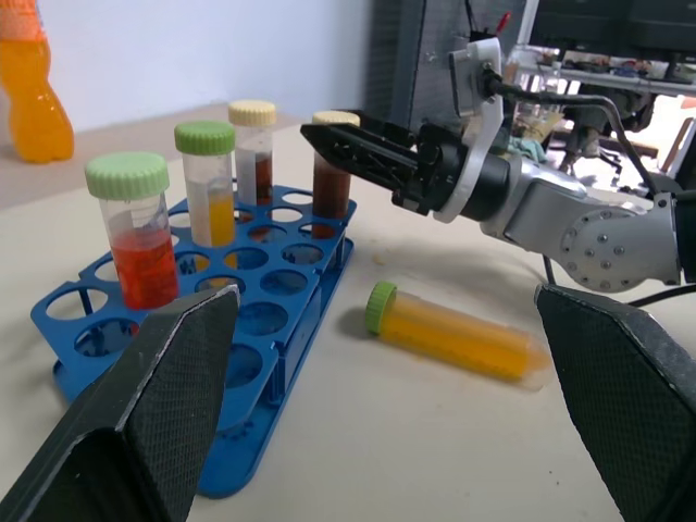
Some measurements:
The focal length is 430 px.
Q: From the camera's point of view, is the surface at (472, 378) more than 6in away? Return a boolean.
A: true
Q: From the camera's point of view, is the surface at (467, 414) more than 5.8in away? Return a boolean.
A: true
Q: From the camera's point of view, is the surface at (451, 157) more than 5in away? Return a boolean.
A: true
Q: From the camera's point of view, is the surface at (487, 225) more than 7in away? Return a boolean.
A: true
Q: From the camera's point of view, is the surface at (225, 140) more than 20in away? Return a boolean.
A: false
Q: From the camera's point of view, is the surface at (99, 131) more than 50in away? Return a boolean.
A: false
